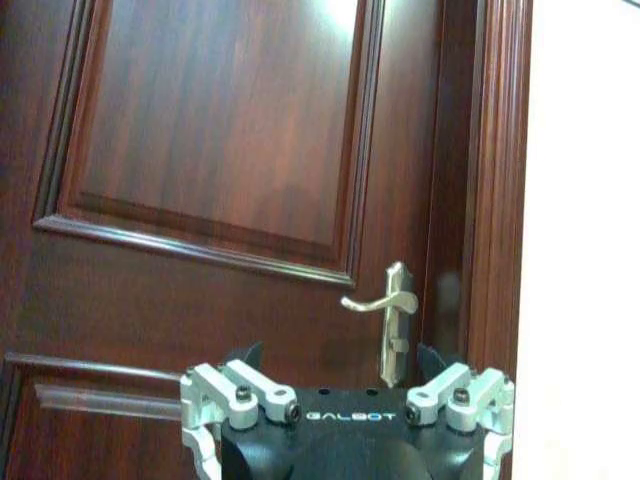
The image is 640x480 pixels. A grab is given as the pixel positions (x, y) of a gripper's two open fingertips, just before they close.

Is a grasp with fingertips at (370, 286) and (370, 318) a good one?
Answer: Yes

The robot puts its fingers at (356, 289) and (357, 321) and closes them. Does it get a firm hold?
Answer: Yes

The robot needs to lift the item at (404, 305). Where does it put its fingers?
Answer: [[374, 317], [375, 286]]

